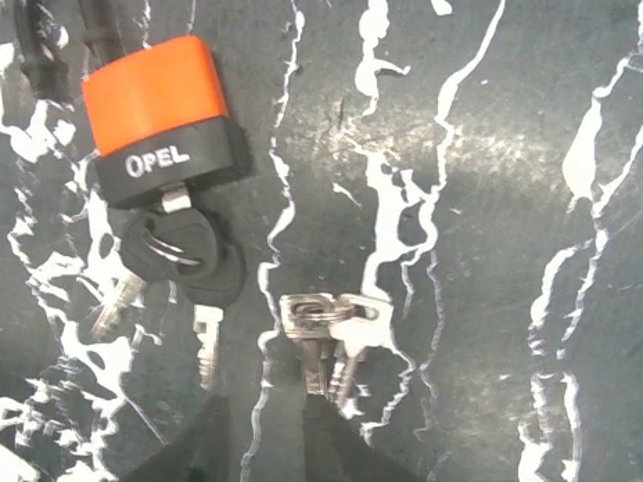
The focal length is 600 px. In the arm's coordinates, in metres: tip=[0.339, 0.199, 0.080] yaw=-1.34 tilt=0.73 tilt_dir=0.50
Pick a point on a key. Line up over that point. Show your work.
Key: pixel (362, 333)
Going straight down, the gripper lands at: (290, 348)
Error right in the picture ≈ 0.025 m
Error up in the picture ≈ 0.005 m
Picture right, in the arm's axes = (cos(yaw), sin(yaw)) = (cos(-1.34), sin(-1.34)) = (0.229, -0.973)
Picture up, in the arm's axes = (-sin(yaw), cos(yaw)) = (0.973, 0.229)
Move = error right × picture right + error up × picture up = 0.025 × (0.229, -0.973) + 0.005 × (0.973, 0.229) = (0.011, -0.023) m
Target = tip + move = (0.339, 0.199) + (0.011, -0.023) = (0.350, 0.176) m
Length of the move = √(0.011² + (-0.023)²) = 0.025 m
Already lined up (within 0.02 m)? 0.025 ≥ 0.02, so no
